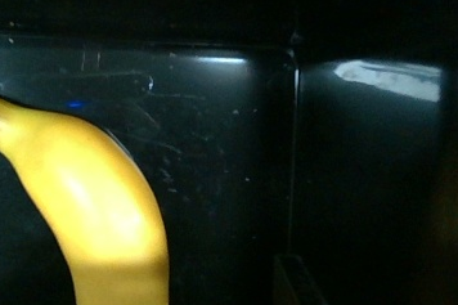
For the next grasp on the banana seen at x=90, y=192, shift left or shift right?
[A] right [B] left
B
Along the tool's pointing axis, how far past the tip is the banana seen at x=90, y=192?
0.2in
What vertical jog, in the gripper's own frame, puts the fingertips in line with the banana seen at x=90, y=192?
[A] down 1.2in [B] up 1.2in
B
